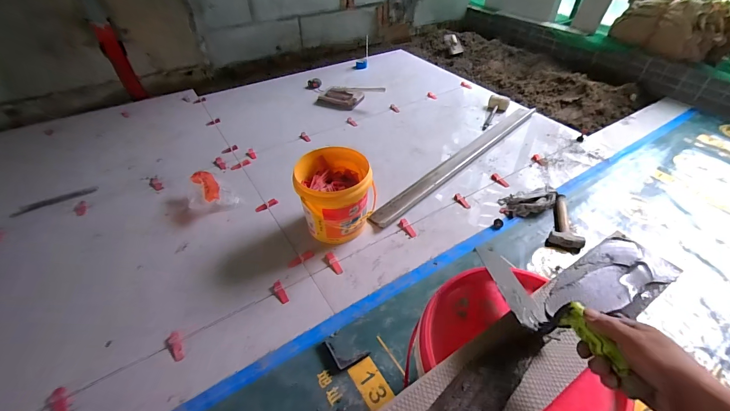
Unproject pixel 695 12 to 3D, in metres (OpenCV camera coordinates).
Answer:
(1.692, -0.987, 1.719)

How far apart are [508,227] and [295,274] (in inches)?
29.75

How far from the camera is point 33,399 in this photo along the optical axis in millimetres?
774

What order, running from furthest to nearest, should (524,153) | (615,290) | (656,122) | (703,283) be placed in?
(656,122) → (524,153) → (703,283) → (615,290)

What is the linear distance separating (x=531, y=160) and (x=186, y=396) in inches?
59.45

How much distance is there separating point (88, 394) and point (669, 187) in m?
2.04

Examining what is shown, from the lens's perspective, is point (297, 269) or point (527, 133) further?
point (527, 133)

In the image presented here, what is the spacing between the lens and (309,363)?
830mm

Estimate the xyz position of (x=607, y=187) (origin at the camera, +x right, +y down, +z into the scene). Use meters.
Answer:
(0.986, -0.072, 1.364)

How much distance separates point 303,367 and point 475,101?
1664 mm

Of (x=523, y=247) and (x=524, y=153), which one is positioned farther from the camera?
(x=524, y=153)

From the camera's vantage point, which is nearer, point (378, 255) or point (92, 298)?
point (92, 298)

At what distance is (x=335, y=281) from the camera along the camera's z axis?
3.387ft

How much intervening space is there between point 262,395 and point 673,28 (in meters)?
2.57

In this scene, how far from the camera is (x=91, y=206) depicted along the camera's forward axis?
1.30 metres

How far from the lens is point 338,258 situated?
43.05 inches

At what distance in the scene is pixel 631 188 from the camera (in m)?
1.38

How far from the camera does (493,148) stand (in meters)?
1.55

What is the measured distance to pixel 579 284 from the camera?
0.60 meters

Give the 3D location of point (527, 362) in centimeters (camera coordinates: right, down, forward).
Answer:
(24.6, 23.7, 50.6)

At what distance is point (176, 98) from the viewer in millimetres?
1915

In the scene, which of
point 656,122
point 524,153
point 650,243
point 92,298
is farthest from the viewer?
point 656,122

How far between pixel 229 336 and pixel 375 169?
0.95 metres
